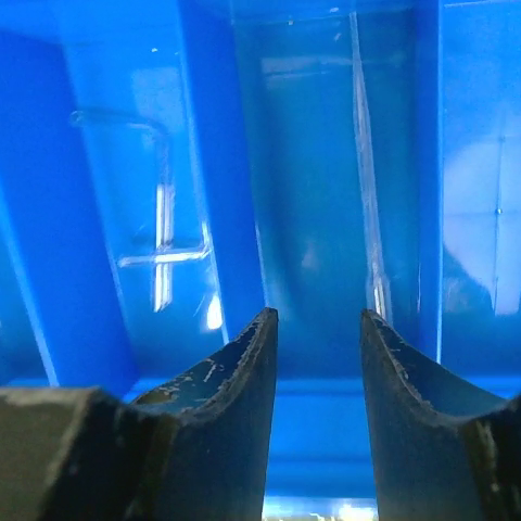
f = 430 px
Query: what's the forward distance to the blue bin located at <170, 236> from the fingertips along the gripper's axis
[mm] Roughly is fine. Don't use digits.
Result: Seventy-two millimetres.
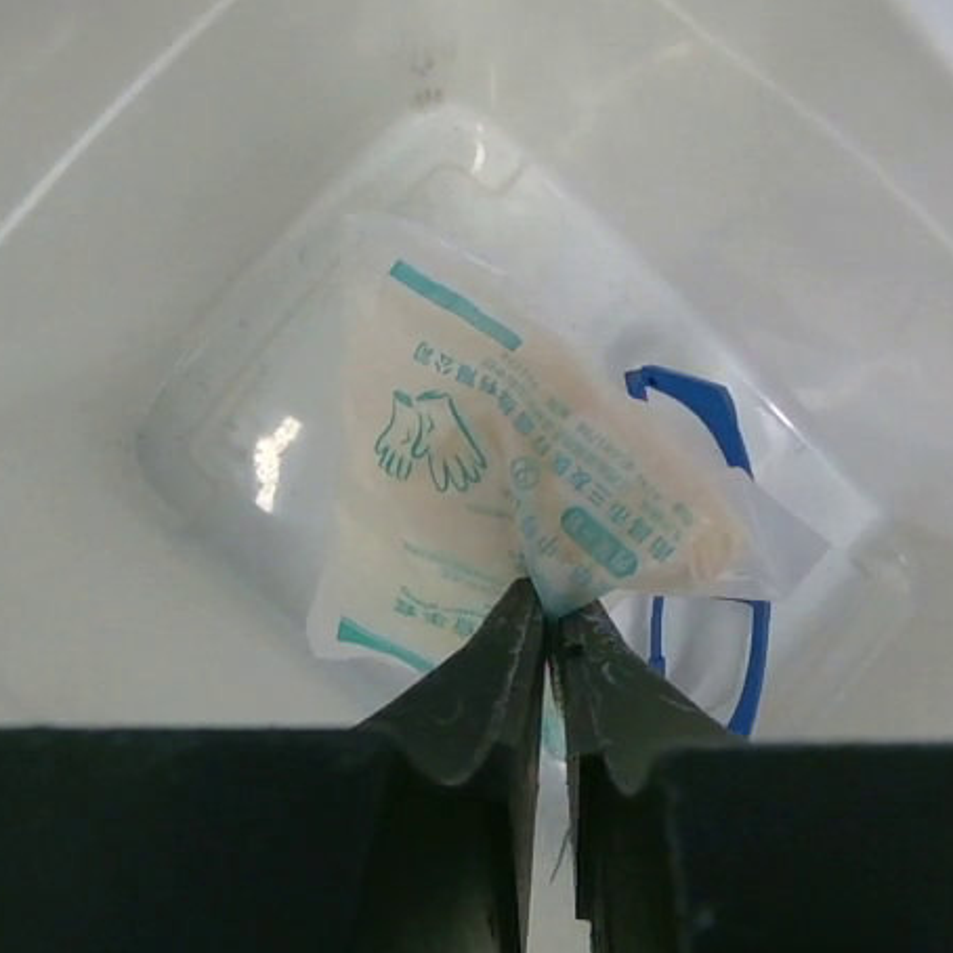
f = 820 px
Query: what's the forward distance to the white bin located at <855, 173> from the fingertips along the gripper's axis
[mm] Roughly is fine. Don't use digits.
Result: Eighty-two millimetres.
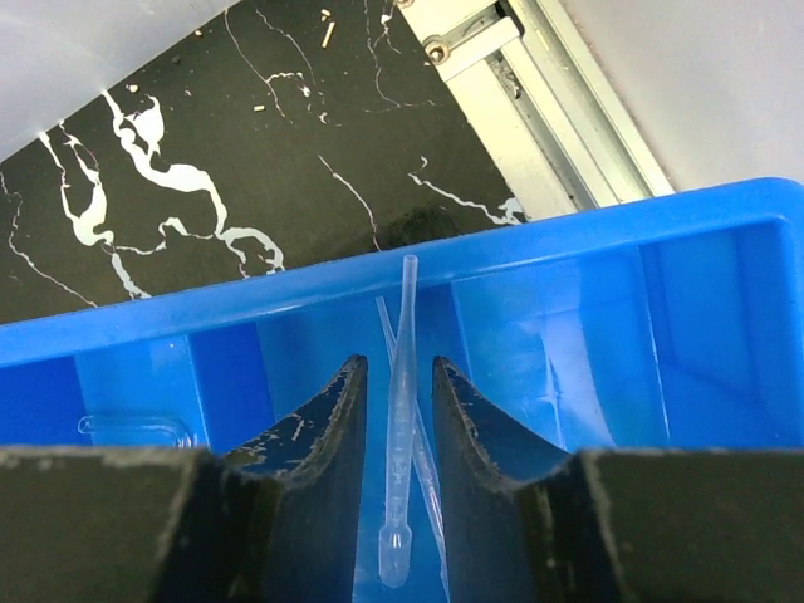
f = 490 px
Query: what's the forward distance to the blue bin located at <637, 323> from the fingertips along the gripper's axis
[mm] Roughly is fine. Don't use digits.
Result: Forty-three millimetres.
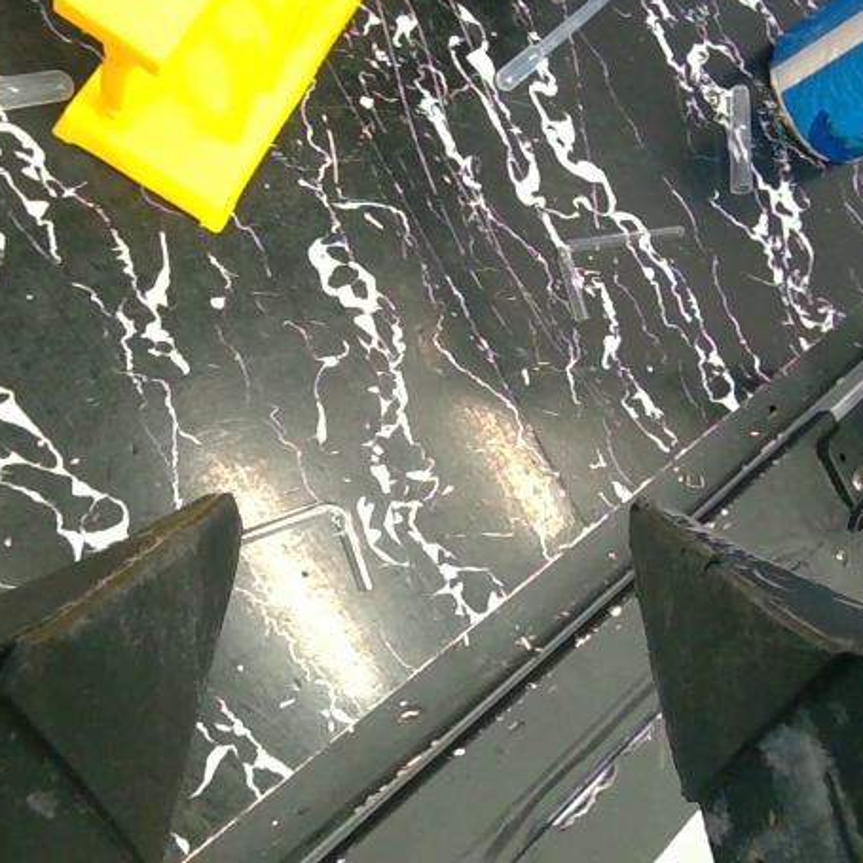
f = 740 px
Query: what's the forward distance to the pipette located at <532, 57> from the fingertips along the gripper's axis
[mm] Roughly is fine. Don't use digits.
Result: Three hundred fifty-seven millimetres.
